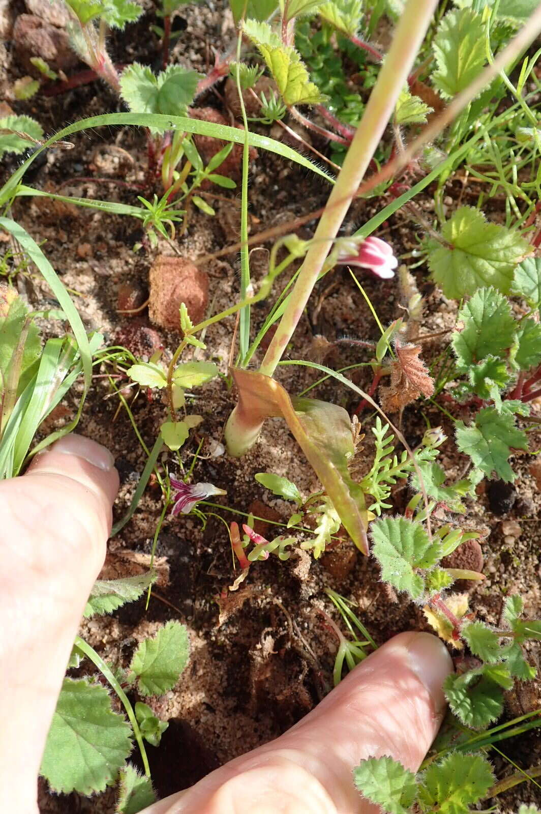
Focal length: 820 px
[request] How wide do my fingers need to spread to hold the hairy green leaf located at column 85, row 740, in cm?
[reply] 2.1 centimeters
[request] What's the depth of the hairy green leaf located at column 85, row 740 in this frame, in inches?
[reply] 6.1 inches
